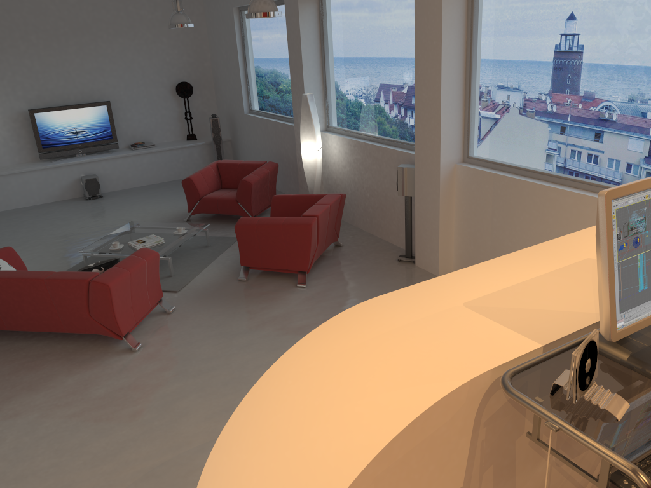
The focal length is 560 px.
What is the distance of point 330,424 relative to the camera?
1408 mm

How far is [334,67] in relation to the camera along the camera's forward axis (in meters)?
7.52

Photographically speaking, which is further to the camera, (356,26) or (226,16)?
(226,16)

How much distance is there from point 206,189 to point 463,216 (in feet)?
13.4

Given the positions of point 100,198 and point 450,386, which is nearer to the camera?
point 450,386

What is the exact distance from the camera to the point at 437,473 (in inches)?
55.4

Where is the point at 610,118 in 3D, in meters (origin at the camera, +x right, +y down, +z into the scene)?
(2.17, -0.96, 4.29)

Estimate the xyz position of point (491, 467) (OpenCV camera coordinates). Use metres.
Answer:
(0.45, 0.60, 1.52)

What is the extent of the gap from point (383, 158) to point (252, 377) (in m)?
3.37

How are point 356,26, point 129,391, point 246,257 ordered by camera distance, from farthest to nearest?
1. point 356,26
2. point 246,257
3. point 129,391

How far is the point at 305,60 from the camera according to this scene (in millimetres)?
7593

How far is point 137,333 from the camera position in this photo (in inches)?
208

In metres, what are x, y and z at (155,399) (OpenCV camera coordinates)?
(-1.29, 1.18, 4.29)

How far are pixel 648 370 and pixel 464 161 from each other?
15.1ft

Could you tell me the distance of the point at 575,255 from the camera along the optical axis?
2.03 meters

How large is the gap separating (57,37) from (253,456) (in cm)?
1028

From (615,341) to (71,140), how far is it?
10475 mm

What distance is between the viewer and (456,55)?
17.5 ft

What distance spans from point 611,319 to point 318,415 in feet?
2.43

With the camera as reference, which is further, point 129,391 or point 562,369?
point 129,391

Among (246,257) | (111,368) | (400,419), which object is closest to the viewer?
(400,419)

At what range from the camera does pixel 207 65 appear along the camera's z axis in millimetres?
11213

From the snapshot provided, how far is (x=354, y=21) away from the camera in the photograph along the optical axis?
690 cm
